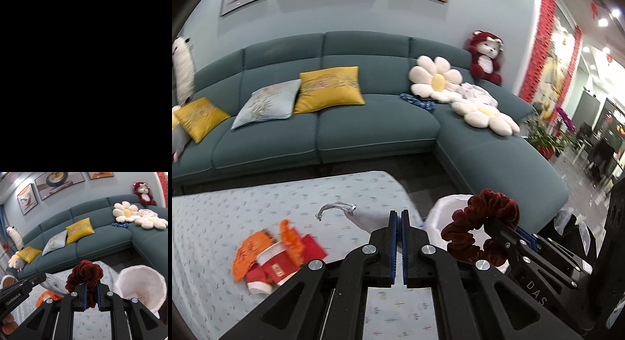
<question>Is the pale blue cushion @ (x=55, y=244) or the teal sectional sofa @ (x=104, y=239) the nearer one?</question>
<answer>The teal sectional sofa.</answer>
<question>Tell me the distance between the camera and the point at (x=39, y=205).</question>
<answer>1286 millimetres.</answer>
<question>How far would I have to move to get from the teal sectional sofa @ (x=104, y=239) to the pale blue cushion @ (x=55, y=244) in a straight line?</question>
<answer>678 millimetres.</answer>
<question>Camera distance of the point at (x=46, y=236)?</question>
<answer>1466 millimetres.</answer>
<question>How far is the point at (x=128, y=210) from me, looking through this camera?</question>
<answer>1068 millimetres.</answer>
<question>closer one? the point at (x=108, y=290) / the point at (x=110, y=229)</question>
<answer>The point at (x=108, y=290).</answer>
<question>What's the camera's distance to the point at (x=67, y=194)?</question>
<answer>1215 millimetres.</answer>
<question>Does the point at (x=82, y=224) fall at a range of less than 600 millimetres from the camera? Return a boolean.</question>
<answer>False</answer>
